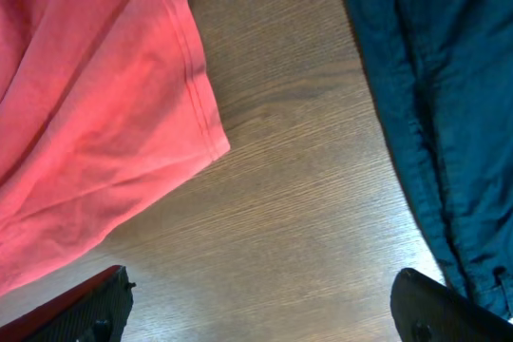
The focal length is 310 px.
Operator: To reach the dark navy garment located at [465, 57], how far do I go left or right, up or down, forward or back? Report lengths in cm.
Robot: right 14.9, then up 5.3, then forward 16.7
